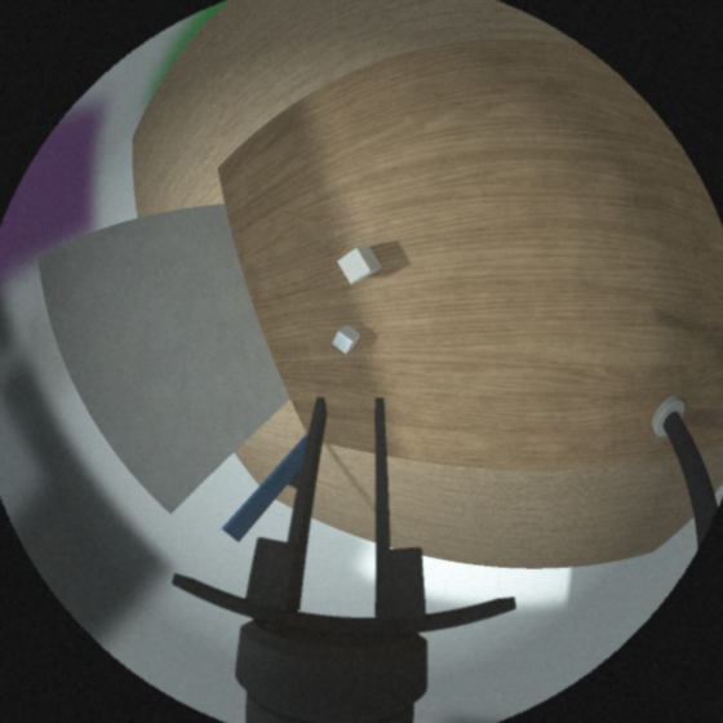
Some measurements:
Depth reading at the block at (359,264) in inches? Round it. Answer in a sentence.
Judging by eye, the block at (359,264) is 13 inches from the camera.
what depth is the cube at (346,338) at
(in inches) Round it. Answer in a sentence.
From where the picture was taken, the cube at (346,338) is about 16 inches away.
From where this photo was taken, how far away is point (134,291) in inches? Round it. Answer in a sentence.
The camera sees point (134,291) at a depth of 17 inches.
